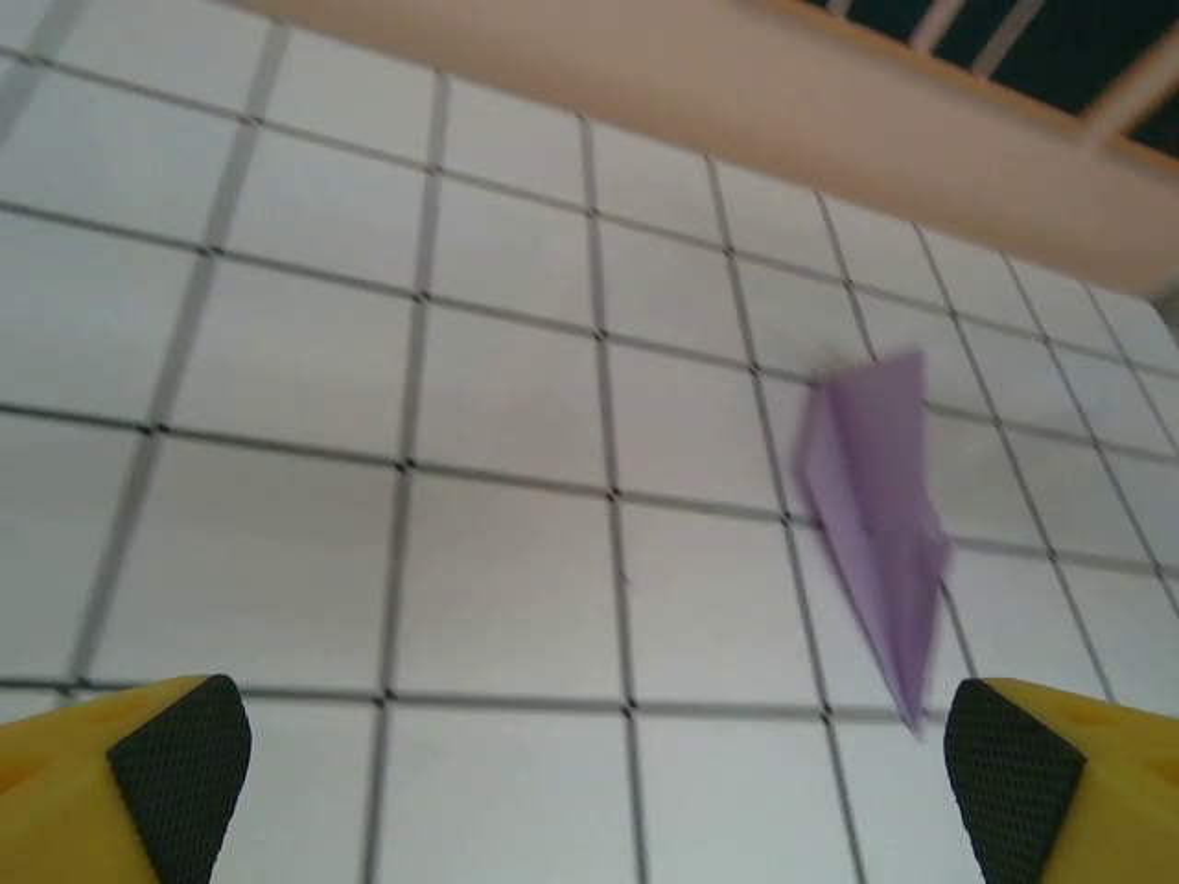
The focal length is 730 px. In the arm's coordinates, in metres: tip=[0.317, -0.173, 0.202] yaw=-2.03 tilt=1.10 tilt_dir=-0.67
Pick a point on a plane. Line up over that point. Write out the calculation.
Plane: pixel (881, 516)
Spot straight below the gripper: (367, 849)
Gap right in the image ≈ 0.243 m
Gap up in the image ≈ 0.167 m
Image right, in the arm's axes = (cos(yaw), sin(yaw)) = (cos(-2.03), sin(-2.03)) = (-0.443, -0.896)
Image up, in the arm's axes = (-sin(yaw), cos(yaw)) = (0.896, -0.443)
Move = gap right × image right + gap up × image up = 0.243 × (-0.443, -0.896) + 0.167 × (0.896, -0.443) = (0.042, -0.292) m
Target = tip + move = (0.317, -0.173) + (0.042, -0.292) = (0.359, -0.465) m
Distance to move = √(0.042² + (-0.292)²) = 0.295 m
Already lined up (within 0.02 m)? 0.295 ≥ 0.02, so no
